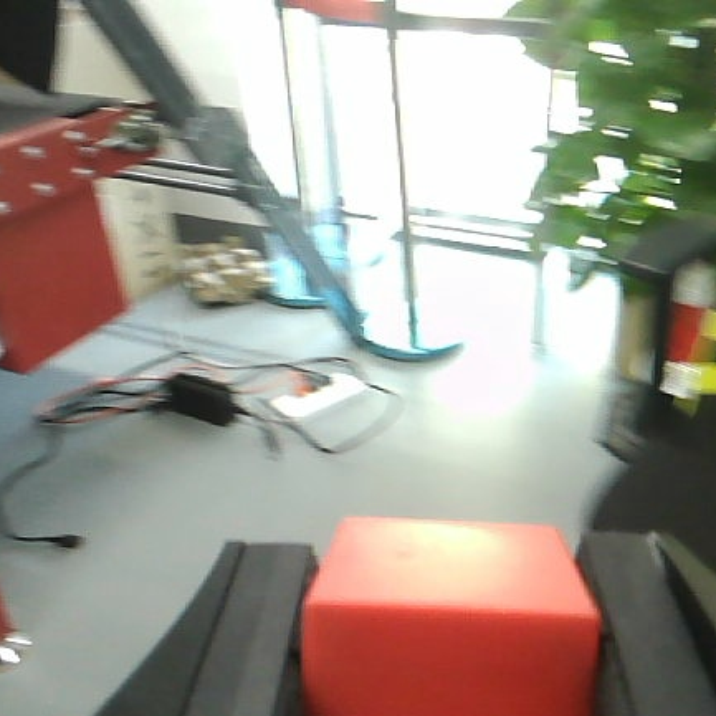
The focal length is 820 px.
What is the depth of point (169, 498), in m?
1.623
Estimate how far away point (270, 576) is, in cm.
9.7
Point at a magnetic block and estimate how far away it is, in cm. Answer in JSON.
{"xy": [448, 632], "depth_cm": 8.7}
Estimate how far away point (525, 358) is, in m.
2.084
